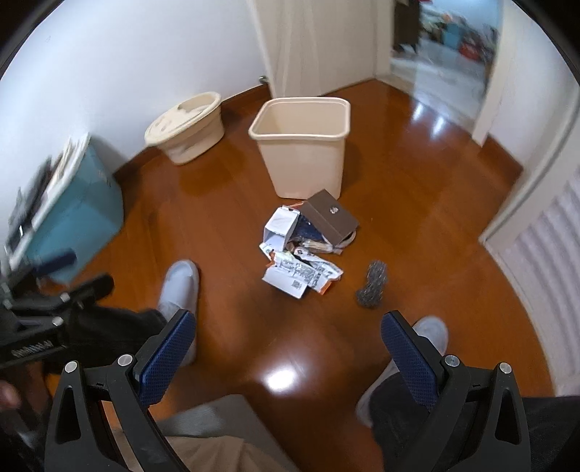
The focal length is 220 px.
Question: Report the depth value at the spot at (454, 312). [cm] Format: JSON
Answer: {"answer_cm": 45.9}

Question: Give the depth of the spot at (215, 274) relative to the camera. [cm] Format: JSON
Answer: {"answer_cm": 61.4}

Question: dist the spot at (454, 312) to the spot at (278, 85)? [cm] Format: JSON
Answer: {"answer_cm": 107.2}

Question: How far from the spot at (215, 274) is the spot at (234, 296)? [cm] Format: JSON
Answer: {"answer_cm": 9.2}

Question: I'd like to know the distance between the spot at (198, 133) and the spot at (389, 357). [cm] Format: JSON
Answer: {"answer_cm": 99.6}

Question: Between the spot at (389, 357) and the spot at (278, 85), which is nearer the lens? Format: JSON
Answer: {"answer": "spot at (389, 357)"}

